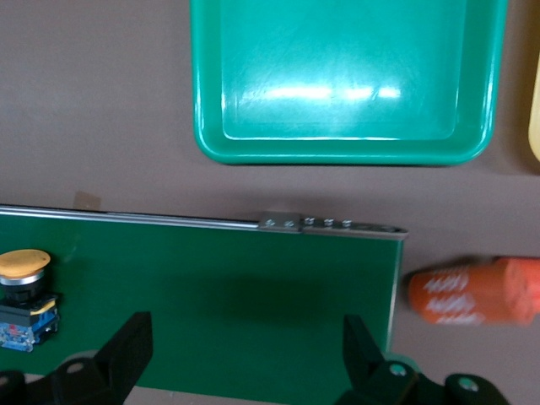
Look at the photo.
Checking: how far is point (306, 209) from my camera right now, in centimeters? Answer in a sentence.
The z-distance from the camera to point (306, 209) is 31.6 cm.
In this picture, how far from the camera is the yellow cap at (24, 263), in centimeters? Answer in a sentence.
The yellow cap at (24, 263) is at a depth of 25.2 cm.
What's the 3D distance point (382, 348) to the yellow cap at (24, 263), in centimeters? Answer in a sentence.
Point (382, 348) and the yellow cap at (24, 263) sit about 29.1 cm from each other.
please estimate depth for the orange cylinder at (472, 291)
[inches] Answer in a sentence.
From the viewpoint of this photo, the orange cylinder at (472, 291) is 10.9 in away.
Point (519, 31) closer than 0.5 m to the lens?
Yes
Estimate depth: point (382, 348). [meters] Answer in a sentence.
Point (382, 348) lies at roughly 0.260 m from the camera.
